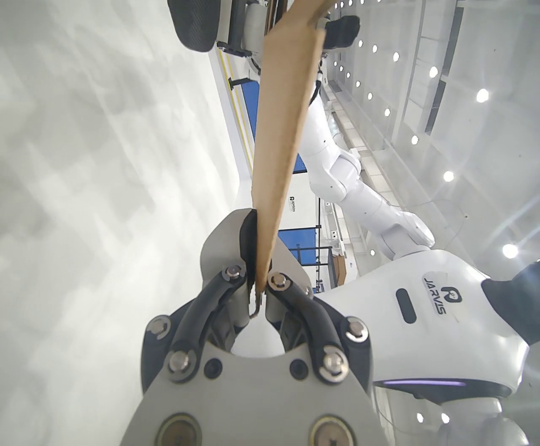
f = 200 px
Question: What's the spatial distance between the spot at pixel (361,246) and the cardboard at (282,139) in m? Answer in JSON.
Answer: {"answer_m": 5.62}

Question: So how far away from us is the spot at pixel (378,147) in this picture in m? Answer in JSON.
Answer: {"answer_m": 5.44}

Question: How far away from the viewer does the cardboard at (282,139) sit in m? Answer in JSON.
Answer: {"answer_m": 0.07}

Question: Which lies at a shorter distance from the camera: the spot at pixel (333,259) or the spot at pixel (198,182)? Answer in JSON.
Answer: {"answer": "spot at pixel (198,182)"}

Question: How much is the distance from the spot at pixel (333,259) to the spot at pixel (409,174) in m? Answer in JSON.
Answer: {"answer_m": 3.92}

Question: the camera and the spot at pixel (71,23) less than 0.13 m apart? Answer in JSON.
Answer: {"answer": false}

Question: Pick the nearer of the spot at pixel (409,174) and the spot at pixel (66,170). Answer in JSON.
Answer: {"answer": "spot at pixel (66,170)"}

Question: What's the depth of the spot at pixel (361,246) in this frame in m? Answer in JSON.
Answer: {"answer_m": 5.02}

